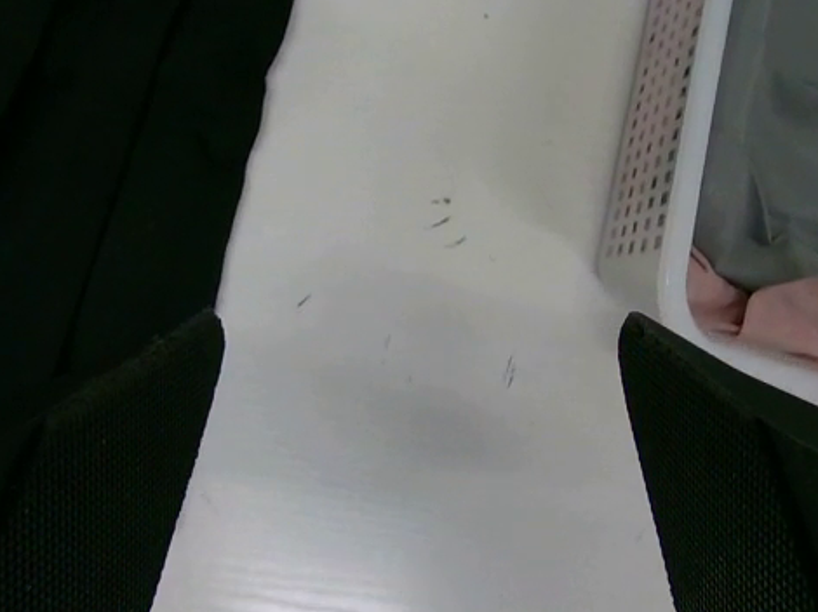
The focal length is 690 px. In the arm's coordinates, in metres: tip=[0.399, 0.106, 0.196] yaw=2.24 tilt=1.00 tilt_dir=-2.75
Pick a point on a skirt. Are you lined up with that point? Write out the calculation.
Skirt: at (47, 87)
Spot straight below the gripper: (281, 303)
Error right in the picture: about -0.099 m
Error up in the picture: about 0.088 m
Picture right, in the arm's axes = (cos(yaw), sin(yaw)) = (cos(2.24), sin(2.24)) = (-0.620, 0.784)
Picture up, in the arm's axes = (-sin(yaw), cos(yaw)) = (-0.784, -0.620)
Move = error right * picture right + error up * picture up = -0.099 * (-0.620, 0.784) + 0.088 * (-0.784, -0.620) = (-0.008, -0.132) m
Target = tip + move = (0.399, 0.106) + (-0.008, -0.132) = (0.391, -0.026) m
Distance to move = sqrt((-0.008)^2 + (-0.132)^2) = 0.132 m
Lined up (within 0.02 m)? 0.132 >= 0.02, so no
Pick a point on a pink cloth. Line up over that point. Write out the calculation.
Pink cloth: at (778, 320)
Spot straight below the gripper: (281, 303)
Error right in the picture: about 0.213 m
Error up in the picture: about -0.008 m
Picture right, in the arm's axes = (cos(yaw), sin(yaw)) = (cos(2.24), sin(2.24)) = (-0.620, 0.784)
Picture up, in the arm's axes = (-sin(yaw), cos(yaw)) = (-0.784, -0.620)
Move = error right * picture right + error up * picture up = 0.213 * (-0.620, 0.784) + (-0.008) * (-0.784, -0.620) = (-0.126, 0.172) m
Target = tip + move = (0.399, 0.106) + (-0.126, 0.172) = (0.273, 0.278) m
Distance to move = sqrt((-0.126)^2 + 0.172^2) = 0.213 m
Lined up already (within 0.02 m)? 0.213 >= 0.02, so no
